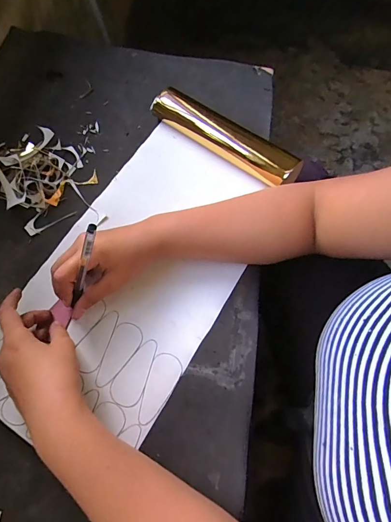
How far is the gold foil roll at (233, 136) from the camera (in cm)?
47.3
